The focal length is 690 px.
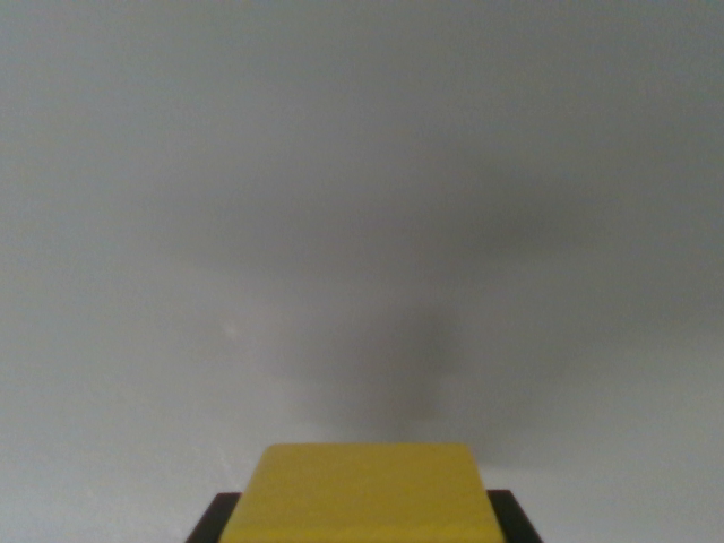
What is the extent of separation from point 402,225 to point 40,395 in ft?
0.372

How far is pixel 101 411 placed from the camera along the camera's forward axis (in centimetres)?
19.8

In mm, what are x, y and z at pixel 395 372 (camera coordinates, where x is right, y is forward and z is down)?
(8, 196, 27)

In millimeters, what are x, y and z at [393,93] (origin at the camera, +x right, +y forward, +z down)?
(7, 190, -51)

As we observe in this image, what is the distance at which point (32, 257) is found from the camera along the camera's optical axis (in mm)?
195

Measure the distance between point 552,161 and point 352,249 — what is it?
2.37 inches

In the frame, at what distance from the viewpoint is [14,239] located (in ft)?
0.639

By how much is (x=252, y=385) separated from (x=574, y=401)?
9.1 centimetres

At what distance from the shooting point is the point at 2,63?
0.191m

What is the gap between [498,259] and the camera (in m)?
0.193

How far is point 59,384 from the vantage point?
0.198m

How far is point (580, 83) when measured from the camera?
189mm

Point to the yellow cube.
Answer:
[365, 492]

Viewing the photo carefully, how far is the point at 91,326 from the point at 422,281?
9.4 centimetres

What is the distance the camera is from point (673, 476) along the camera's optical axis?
19.6 cm
